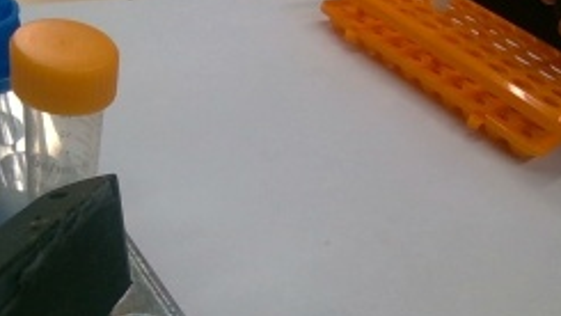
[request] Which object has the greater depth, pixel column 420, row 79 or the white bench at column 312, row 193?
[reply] I think pixel column 420, row 79.
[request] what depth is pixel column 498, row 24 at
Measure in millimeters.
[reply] Estimated at 438 mm.
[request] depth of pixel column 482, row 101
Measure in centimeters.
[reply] Close to 37.7 cm.
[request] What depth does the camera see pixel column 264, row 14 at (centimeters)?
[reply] Maybe 45.8 cm.
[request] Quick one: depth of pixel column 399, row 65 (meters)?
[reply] I'd say 0.415 m.
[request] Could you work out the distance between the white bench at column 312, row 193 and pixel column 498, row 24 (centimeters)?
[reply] I get 27.3 cm.
